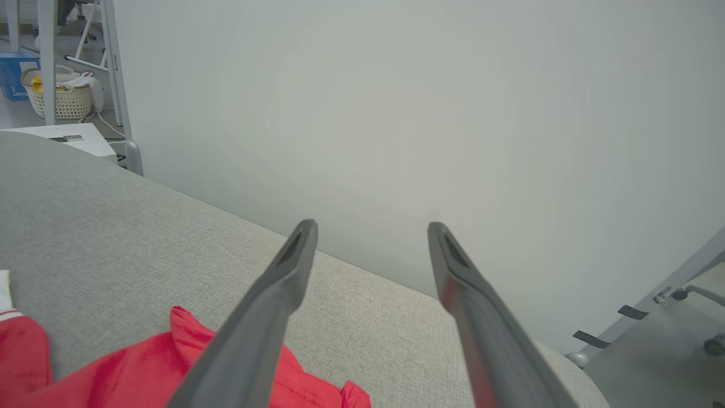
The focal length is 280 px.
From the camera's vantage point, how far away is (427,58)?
0.382 m

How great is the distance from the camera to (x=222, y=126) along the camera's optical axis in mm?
570

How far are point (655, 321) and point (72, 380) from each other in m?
1.880

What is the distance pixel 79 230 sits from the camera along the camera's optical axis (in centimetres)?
30.0

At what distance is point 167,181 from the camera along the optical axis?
0.708m

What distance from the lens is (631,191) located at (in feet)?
1.188

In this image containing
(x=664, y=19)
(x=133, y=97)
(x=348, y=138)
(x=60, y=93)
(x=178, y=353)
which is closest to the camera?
(x=178, y=353)

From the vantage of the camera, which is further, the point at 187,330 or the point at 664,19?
the point at 664,19

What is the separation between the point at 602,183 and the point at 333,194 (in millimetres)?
419

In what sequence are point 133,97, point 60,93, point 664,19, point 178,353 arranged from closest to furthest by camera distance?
point 178,353 < point 664,19 < point 133,97 < point 60,93

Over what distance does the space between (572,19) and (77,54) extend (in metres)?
2.503

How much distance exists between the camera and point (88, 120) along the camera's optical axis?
1.146 meters

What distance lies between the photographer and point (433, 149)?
43.4 cm

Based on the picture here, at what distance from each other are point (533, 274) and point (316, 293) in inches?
14.58

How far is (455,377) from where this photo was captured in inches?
11.31

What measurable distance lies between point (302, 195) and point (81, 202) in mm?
328

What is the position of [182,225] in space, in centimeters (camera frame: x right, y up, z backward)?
(-22.7, -2.9, -35.3)

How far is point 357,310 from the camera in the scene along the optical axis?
1.055ft

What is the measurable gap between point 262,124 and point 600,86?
520 mm

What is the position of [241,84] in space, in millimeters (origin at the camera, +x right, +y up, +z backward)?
(-220, 219, -511)

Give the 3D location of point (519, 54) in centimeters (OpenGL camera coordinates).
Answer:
(19.8, 18.7, -34.2)

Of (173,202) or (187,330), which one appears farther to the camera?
(173,202)

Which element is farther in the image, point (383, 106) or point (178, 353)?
point (383, 106)
